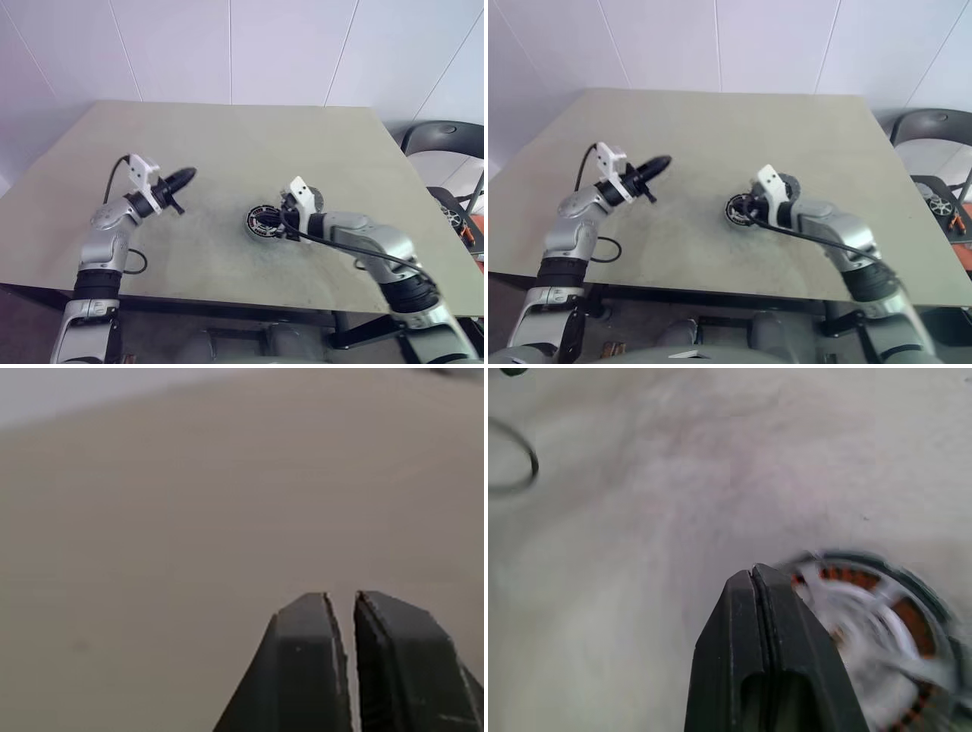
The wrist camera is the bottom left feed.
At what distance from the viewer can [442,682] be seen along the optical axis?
72 mm

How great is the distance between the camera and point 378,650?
0.259 ft

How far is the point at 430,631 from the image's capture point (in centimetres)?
8.0

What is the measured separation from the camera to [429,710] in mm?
68

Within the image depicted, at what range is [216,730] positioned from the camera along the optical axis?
2.89 inches
